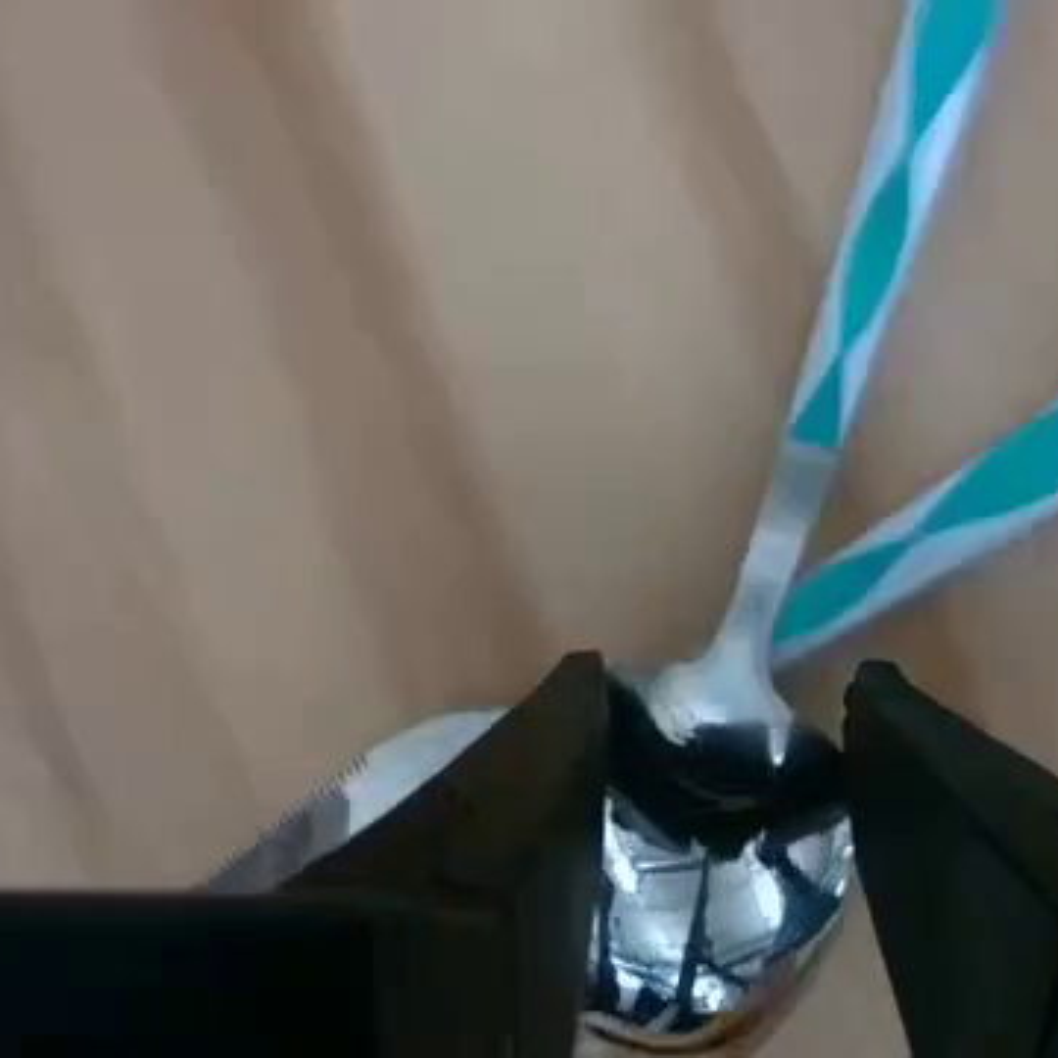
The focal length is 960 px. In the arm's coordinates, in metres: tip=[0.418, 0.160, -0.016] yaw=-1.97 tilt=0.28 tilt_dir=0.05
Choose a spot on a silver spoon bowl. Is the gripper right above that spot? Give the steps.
Silver spoon bowl: pixel (703, 853)
Going straight down, the gripper lands at: (729, 697)
Error right in the image ≈ -0.002 m
Error up in the image ≈ -0.013 m
Image right, in the arm's axes = (cos(yaw), sin(yaw)) = (cos(-1.97), sin(-1.97)) = (-0.389, -0.921)
Image up, in the arm's axes = (-sin(yaw), cos(yaw)) = (0.921, -0.389)
Move = error right × image right + error up × image up = -0.002 × (-0.389, -0.921) + (-0.013) × (0.921, -0.389) = (-0.011, 0.007) m
Target = tip + move = (0.418, 0.160) + (-0.011, 0.007) = (0.407, 0.167) m
Length of the move = √((-0.011)² + 0.007²) = 0.013 m
Lined up (within 0.02 m)? 0.013 < 0.02, so yes
